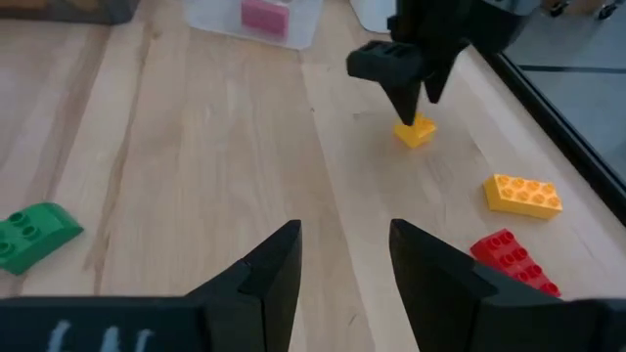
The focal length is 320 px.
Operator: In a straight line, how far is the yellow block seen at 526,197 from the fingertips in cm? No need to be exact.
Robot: Approx. 26 cm.
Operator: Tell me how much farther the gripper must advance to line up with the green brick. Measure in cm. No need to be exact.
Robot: Approx. 9 cm.
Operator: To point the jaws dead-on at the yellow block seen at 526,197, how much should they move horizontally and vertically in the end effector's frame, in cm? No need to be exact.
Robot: Right: 18 cm; down: 6 cm.
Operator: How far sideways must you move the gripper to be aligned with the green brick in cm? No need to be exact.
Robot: Left: 19 cm.
